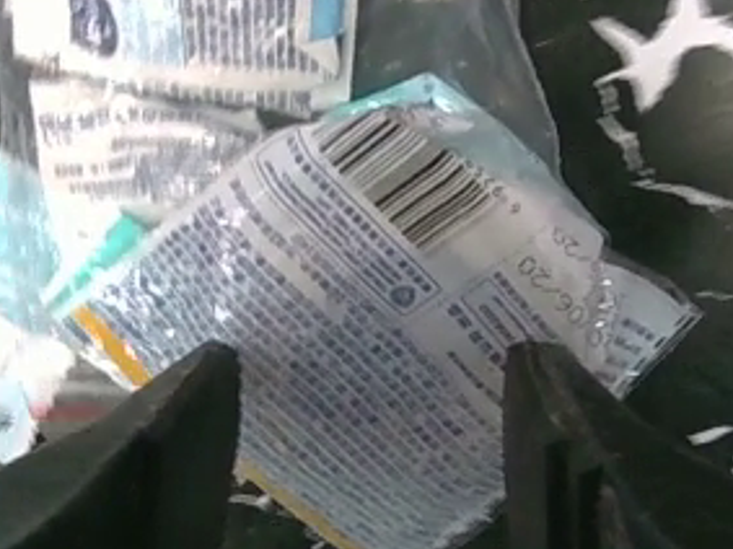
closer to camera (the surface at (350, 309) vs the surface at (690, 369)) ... surface at (350, 309)
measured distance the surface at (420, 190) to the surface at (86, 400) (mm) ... 86
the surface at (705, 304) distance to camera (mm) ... 155
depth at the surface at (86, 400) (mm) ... 184
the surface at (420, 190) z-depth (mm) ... 129
